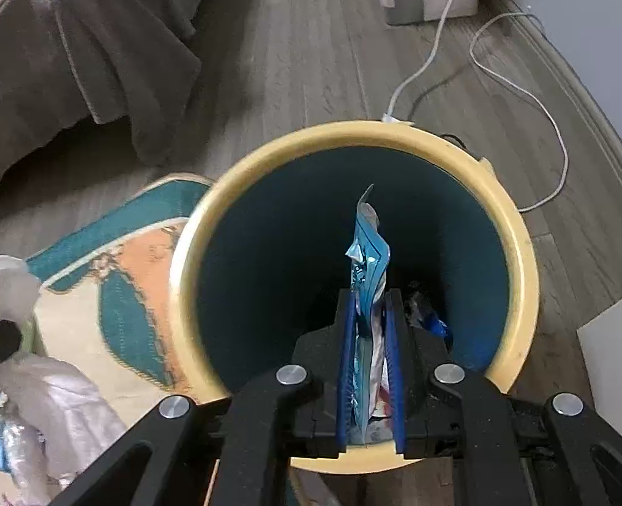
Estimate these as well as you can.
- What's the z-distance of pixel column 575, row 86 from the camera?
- 486 mm.
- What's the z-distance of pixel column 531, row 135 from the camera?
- 544 mm.
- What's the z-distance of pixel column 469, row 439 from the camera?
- 59 mm.
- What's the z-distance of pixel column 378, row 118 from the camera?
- 646 mm.
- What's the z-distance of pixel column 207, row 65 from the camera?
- 879 mm.
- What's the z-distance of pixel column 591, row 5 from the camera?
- 358 mm.
